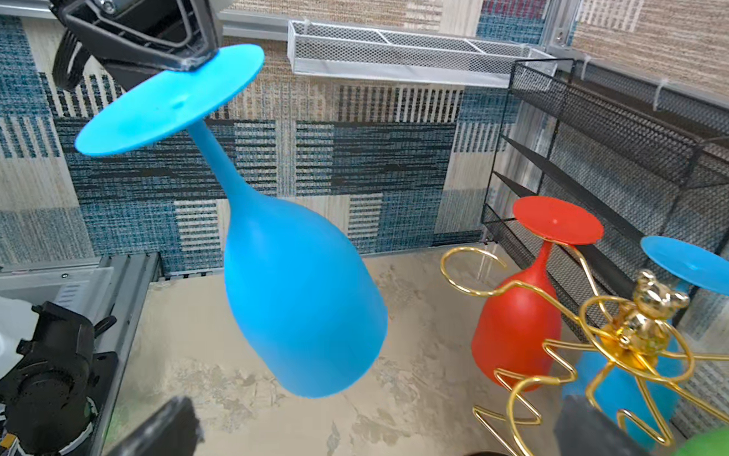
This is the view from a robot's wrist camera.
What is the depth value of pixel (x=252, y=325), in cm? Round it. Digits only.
19

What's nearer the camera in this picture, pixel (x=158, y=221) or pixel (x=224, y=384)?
pixel (x=224, y=384)

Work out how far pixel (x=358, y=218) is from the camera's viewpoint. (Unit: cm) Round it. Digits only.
80

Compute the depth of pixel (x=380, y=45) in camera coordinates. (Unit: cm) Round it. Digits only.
59

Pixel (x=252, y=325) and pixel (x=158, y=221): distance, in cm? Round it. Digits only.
59

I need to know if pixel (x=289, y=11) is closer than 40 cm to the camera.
No.

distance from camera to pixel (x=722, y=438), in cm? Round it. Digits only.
26

